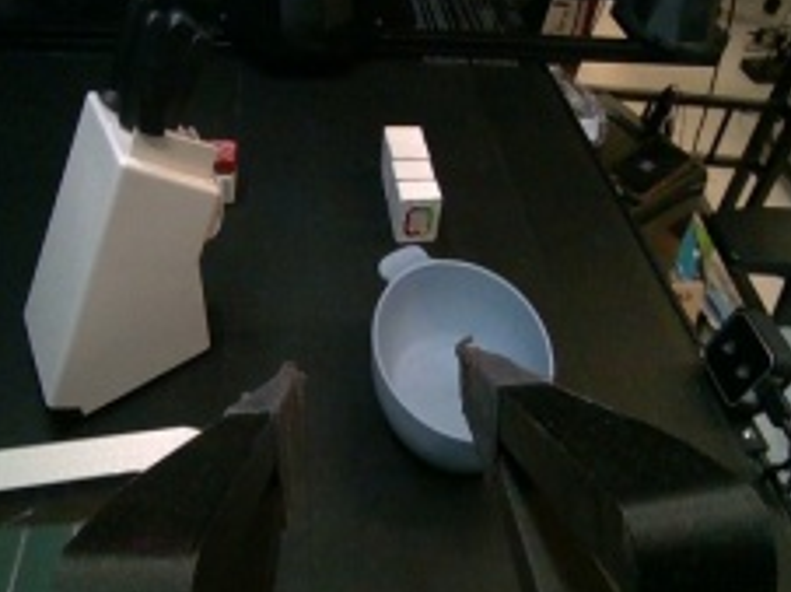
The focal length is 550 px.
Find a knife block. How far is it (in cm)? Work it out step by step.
Pixel: (113, 306)
Edges: (47, 242), (202, 286)
Size in pixels = √((202 - 47)² + (286 - 242)²) = 161 px
Physical size ≈ 10.2 cm
Distance = focal length · physical size / size in pixels = 550 · 10.2 / 161 = 34.8 cm
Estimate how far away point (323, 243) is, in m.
0.478
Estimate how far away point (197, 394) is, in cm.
37.9
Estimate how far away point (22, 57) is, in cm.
60.4
